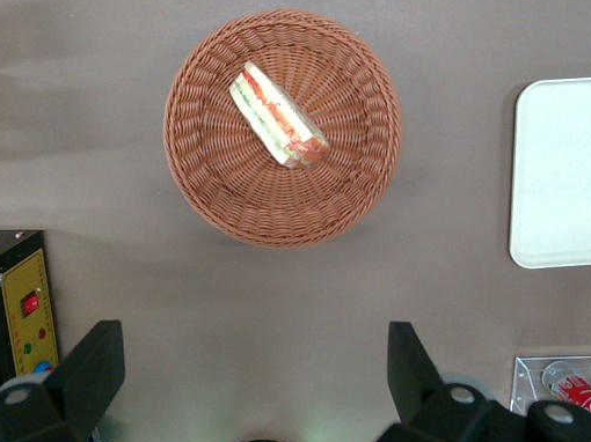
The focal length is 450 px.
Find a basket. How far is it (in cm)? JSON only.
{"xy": [281, 204], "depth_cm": 61.7}
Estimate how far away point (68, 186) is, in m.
0.62
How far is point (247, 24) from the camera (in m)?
0.52
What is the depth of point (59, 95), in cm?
59.8
